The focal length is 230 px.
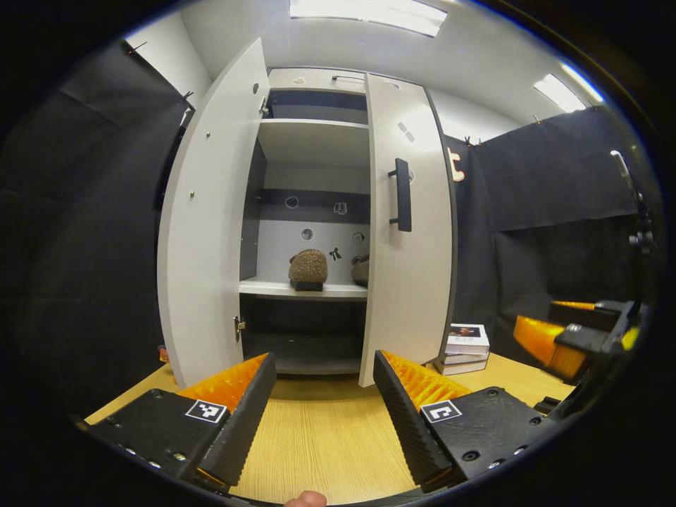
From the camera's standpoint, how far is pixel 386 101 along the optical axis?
0.354 meters

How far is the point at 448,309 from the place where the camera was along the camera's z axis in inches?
17.78

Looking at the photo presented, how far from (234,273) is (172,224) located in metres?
0.247

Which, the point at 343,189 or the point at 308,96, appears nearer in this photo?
the point at 308,96

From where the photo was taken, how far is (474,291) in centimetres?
103.7

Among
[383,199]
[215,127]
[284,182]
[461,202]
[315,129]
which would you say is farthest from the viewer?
[461,202]

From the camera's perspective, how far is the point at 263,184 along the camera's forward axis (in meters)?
0.707

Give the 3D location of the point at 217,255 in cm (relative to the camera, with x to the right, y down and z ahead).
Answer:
(-18.9, 0.4, 31.8)

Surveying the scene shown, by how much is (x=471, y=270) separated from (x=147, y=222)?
5.111 feet

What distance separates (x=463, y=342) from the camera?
20.37 inches

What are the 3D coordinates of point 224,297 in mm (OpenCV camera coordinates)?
(-200, 88, 354)

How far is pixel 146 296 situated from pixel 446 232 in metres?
1.097

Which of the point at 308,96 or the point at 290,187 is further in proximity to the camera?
the point at 290,187

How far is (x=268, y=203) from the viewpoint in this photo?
0.720m

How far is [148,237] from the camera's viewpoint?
0.700 meters

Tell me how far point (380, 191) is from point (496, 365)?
0.712m

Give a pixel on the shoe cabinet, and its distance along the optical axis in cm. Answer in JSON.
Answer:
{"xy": [312, 105], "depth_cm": 57.9}

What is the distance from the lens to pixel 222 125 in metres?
0.248
